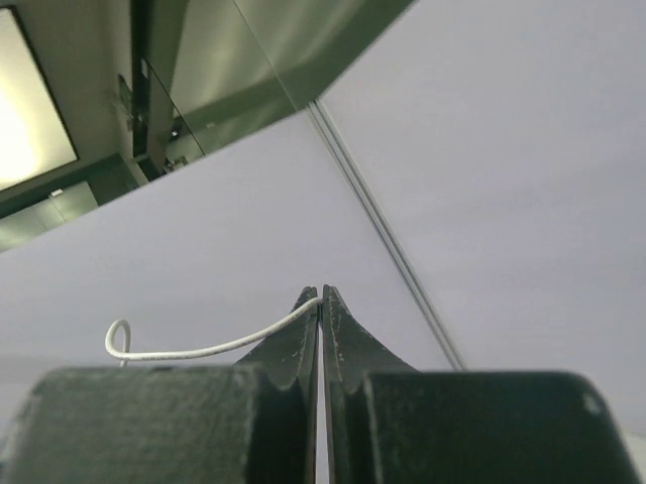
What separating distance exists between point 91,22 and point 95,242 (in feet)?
5.450

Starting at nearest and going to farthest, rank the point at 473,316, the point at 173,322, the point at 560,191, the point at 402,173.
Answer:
the point at 560,191, the point at 173,322, the point at 402,173, the point at 473,316

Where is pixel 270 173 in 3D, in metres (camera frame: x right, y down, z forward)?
(-0.129, -0.175, 0.939)

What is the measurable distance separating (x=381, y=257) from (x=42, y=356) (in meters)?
0.767

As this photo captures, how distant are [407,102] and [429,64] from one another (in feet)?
0.302

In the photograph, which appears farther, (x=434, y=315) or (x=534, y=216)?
(x=434, y=315)

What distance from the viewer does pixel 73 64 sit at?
208.5 centimetres

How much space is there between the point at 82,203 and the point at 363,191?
11.532 feet

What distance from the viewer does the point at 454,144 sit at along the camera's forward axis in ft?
2.394

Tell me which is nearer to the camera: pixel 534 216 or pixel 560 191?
pixel 560 191

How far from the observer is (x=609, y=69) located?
0.493 metres

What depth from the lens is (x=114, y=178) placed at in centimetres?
368.2

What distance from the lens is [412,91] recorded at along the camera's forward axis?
737 mm

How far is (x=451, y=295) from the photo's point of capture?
3.206ft

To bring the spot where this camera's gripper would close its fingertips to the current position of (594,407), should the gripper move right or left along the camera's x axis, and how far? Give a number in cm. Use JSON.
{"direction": "right", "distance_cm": 2.3}

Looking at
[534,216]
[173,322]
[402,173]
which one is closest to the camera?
[534,216]

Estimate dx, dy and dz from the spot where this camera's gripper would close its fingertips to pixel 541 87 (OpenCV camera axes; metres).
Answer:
(0.316, -0.250, 0.415)

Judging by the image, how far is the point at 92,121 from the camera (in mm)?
2779

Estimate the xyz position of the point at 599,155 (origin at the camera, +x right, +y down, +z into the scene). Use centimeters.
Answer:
(39.3, -13.1, 55.7)

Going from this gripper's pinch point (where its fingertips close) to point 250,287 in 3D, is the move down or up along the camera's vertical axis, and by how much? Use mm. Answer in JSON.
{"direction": "down", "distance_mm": 74}

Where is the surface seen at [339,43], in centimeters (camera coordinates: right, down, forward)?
(4.0, -52.8, 101.4)

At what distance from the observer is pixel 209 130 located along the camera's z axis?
279.1 centimetres

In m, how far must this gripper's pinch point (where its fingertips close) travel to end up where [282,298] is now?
0.785

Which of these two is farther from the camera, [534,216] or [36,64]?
[36,64]

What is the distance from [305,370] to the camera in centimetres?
7.5

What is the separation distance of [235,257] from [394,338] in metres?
0.471

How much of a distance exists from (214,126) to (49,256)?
227.8 centimetres
